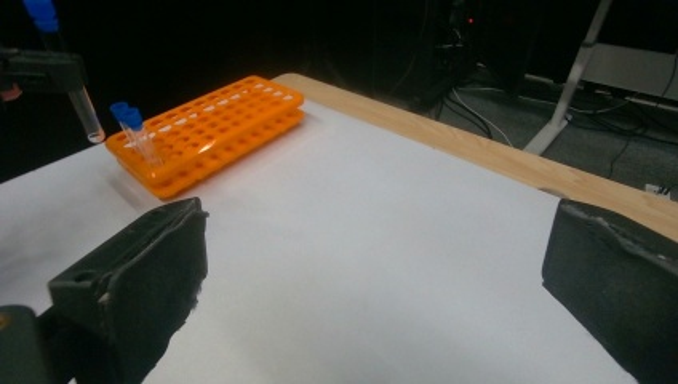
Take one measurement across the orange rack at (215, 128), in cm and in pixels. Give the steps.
Real size ~ 24.0 cm
Opposite edges: (130, 171), (299, 94)
Size in pixels = sqrt((299 - 130)**2 + (171 - 94)**2) = 186 px
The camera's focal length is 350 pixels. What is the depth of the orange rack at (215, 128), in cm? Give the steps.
Depth = focal length * real size / size in pixels = 350 * 24.0 / 186 = 45.2 cm
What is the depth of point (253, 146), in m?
0.46
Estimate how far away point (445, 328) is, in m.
0.28
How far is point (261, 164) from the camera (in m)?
0.46
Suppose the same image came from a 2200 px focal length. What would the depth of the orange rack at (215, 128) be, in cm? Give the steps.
Depth = focal length * real size / size in pixels = 2200 * 24.0 / 186 = 283.9 cm
